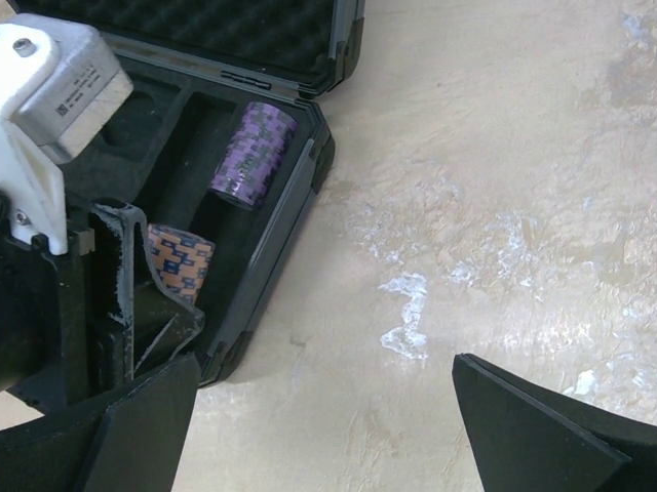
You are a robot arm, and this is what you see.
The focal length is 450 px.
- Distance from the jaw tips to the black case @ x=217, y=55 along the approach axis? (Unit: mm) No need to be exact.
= 267
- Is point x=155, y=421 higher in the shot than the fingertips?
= no
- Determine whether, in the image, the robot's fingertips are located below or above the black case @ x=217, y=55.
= below
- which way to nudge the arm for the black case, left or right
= left
